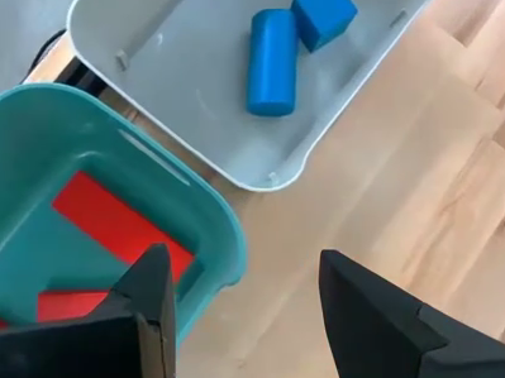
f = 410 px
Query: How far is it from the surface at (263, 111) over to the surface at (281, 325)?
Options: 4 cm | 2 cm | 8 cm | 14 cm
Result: 14 cm
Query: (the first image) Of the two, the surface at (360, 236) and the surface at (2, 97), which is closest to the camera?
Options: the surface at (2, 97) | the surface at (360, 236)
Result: the surface at (2, 97)
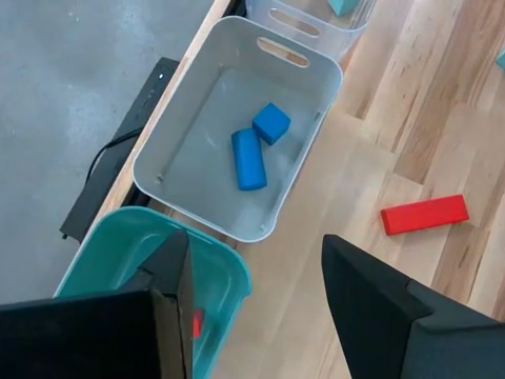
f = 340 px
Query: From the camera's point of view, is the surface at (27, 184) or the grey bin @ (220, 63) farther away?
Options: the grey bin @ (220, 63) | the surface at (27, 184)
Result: the surface at (27, 184)
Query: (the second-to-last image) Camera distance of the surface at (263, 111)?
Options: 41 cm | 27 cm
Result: 27 cm
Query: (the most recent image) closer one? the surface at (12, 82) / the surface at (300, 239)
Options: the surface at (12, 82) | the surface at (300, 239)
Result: the surface at (300, 239)
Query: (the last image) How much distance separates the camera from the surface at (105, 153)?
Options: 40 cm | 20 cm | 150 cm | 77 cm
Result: 77 cm
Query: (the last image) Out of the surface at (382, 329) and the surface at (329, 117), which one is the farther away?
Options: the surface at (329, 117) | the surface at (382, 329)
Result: the surface at (329, 117)
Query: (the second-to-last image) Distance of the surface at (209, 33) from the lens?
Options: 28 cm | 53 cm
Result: 28 cm
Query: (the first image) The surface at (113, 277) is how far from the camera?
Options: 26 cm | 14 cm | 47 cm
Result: 26 cm
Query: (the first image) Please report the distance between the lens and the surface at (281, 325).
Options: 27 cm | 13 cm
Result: 27 cm
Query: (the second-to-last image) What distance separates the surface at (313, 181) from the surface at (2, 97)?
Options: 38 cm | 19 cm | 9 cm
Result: 19 cm
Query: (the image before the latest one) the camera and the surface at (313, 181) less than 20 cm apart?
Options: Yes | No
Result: No
